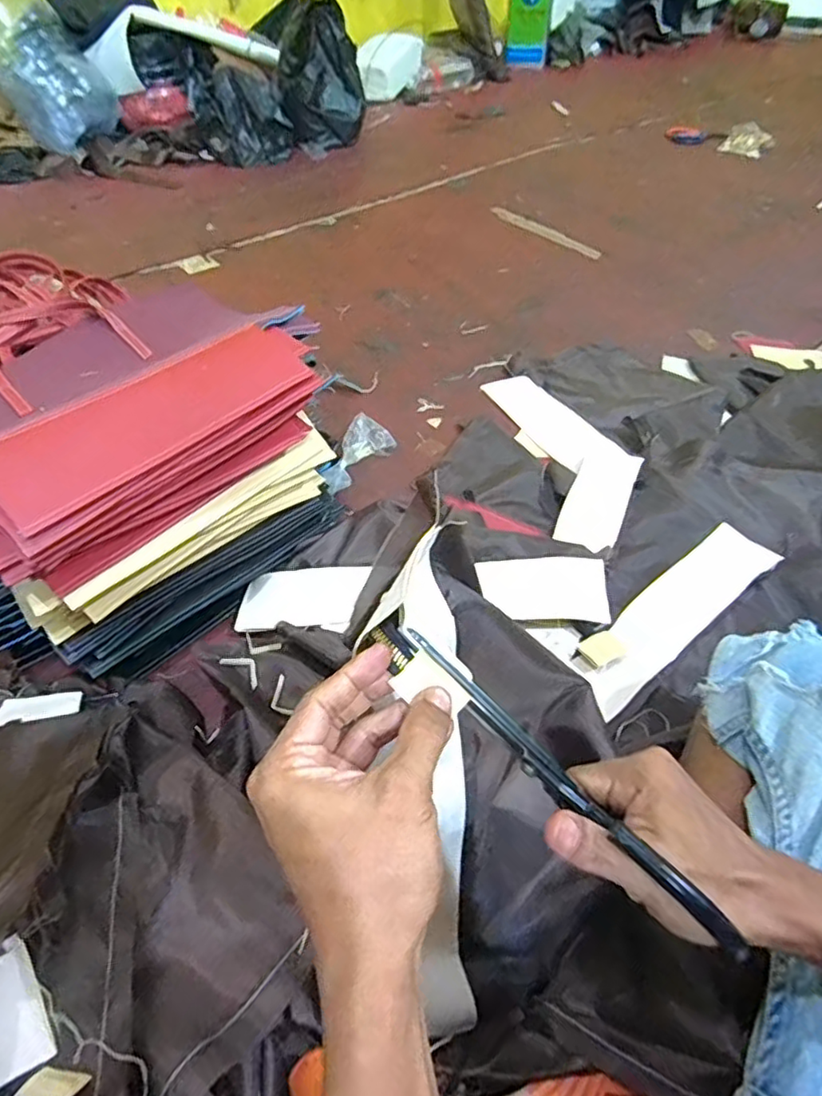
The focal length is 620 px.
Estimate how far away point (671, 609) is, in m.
0.639
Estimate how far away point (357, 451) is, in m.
0.832
